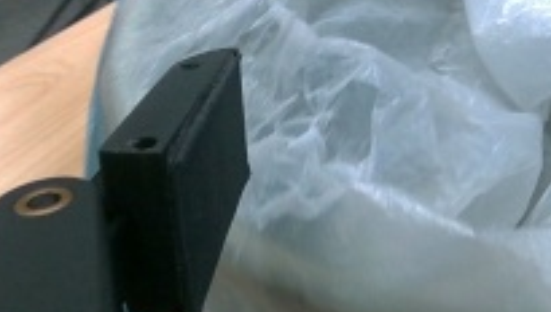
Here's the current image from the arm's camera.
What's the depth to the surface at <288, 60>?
7.1 in
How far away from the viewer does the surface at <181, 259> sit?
3.2 in
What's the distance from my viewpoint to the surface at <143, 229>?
3.2 in
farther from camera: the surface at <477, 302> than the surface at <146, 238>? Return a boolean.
true
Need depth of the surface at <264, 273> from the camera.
5.2 in
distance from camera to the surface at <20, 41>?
64.2 in
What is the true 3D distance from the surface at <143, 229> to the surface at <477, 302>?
2.7 in
